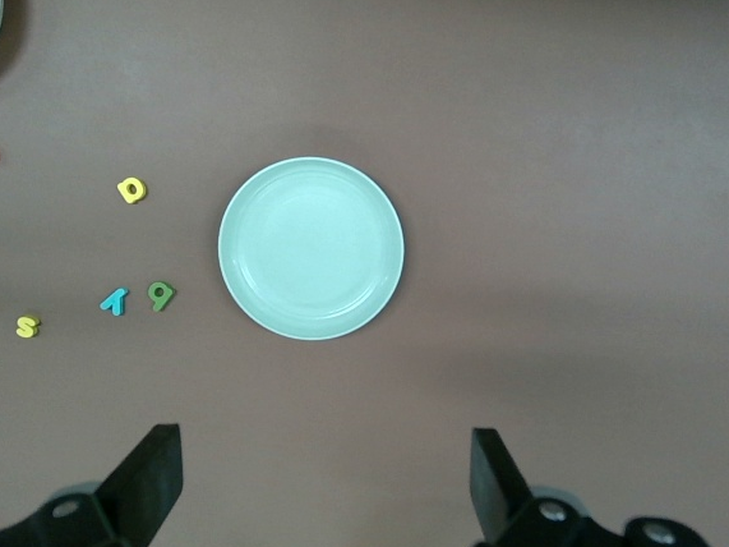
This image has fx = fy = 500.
<question>I'd like to know the width of the green plate.</question>
<answer>7.8 inches</answer>
<question>So how far away from us is the green plate in this picture?</question>
<answer>21.6 inches</answer>
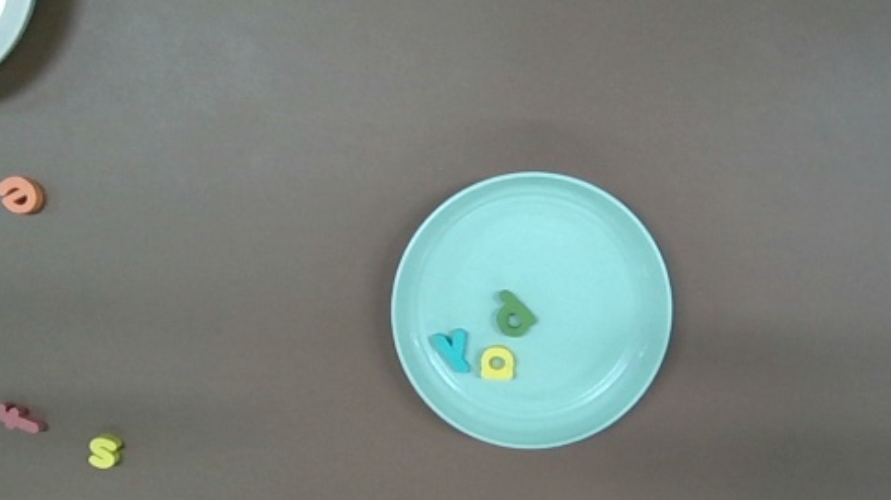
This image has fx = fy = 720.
<question>I'd like to know the width of the blue plate.</question>
<answer>7.8 inches</answer>
<question>So how far away from us is the blue plate in this picture?</question>
<answer>20.5 inches</answer>
